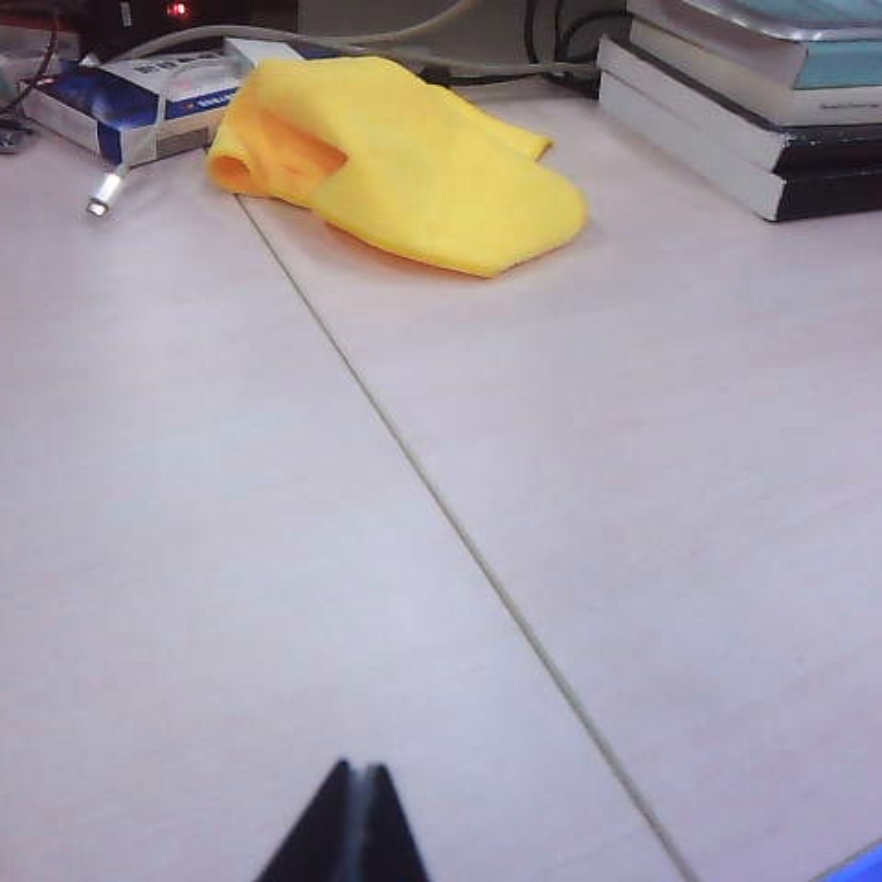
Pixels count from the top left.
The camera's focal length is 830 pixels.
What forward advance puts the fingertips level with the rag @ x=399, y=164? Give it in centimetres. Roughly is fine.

40

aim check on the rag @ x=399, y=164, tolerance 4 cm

yes

